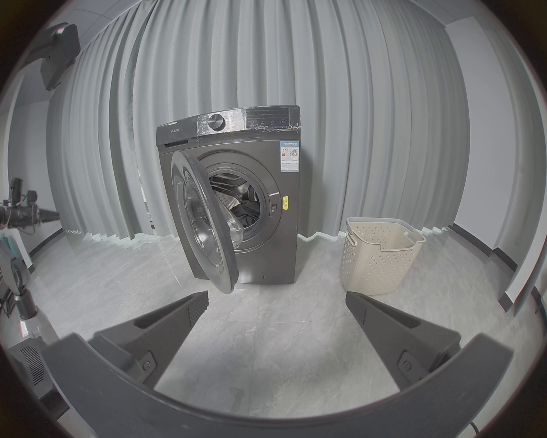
What margin of depth does point <302, 198> have over point <251, 233>? -> Roughly 43.7 cm.
Depth of point <181, 281> from the viewer? -> Roughly 78.1 cm.
Which is the far one, point <347, 193> or point <189, 290>? -> Point <347, 193>.
I'd like the distance from the camera to point <365, 201>. -> Roughly 107.7 cm.
